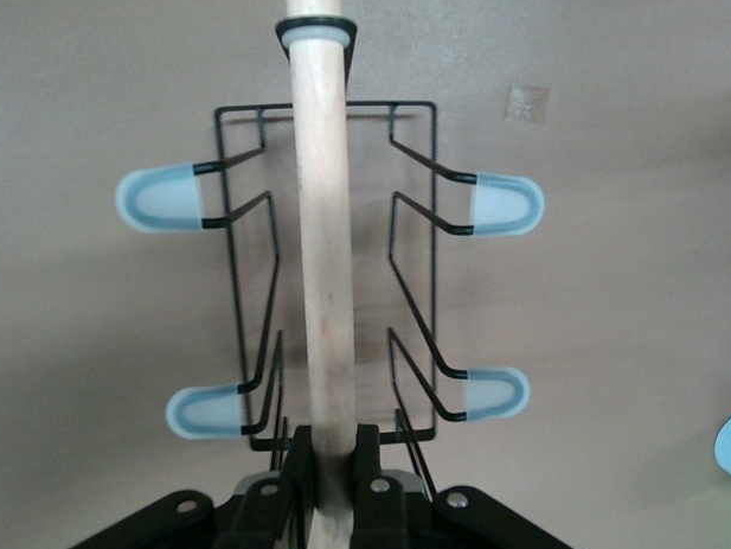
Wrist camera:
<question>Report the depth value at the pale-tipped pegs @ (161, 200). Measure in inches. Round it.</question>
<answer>Its depth is about 5 inches.</answer>
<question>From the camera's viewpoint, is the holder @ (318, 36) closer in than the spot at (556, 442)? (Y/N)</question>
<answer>Y</answer>
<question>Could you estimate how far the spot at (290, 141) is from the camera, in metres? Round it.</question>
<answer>Maybe 0.31 metres.</answer>
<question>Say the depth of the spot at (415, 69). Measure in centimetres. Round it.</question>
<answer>30 centimetres, roughly.</answer>
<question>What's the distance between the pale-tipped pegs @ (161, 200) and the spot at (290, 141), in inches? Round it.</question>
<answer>About 7 inches.</answer>
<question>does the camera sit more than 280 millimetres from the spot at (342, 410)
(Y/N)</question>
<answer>N</answer>
